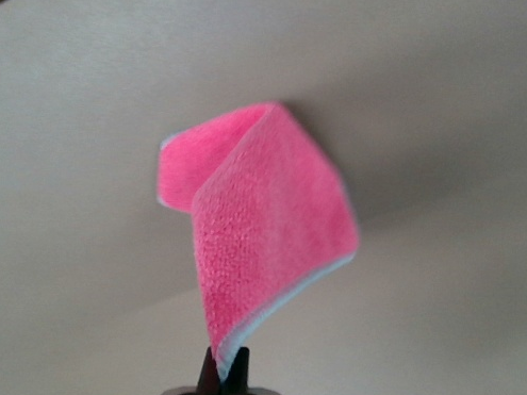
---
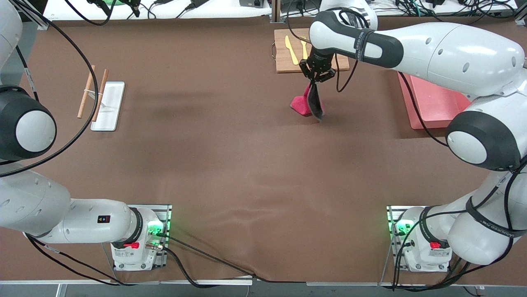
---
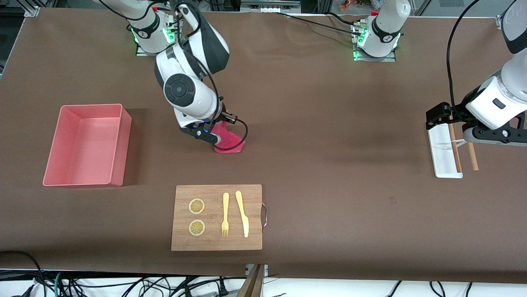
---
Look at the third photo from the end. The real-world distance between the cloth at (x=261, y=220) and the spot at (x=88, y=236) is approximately 229mm.
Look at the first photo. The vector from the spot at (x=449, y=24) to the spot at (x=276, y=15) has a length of 117mm.
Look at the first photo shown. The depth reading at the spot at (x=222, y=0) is 281mm.
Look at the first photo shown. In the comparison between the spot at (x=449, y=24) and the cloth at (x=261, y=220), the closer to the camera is the cloth at (x=261, y=220).
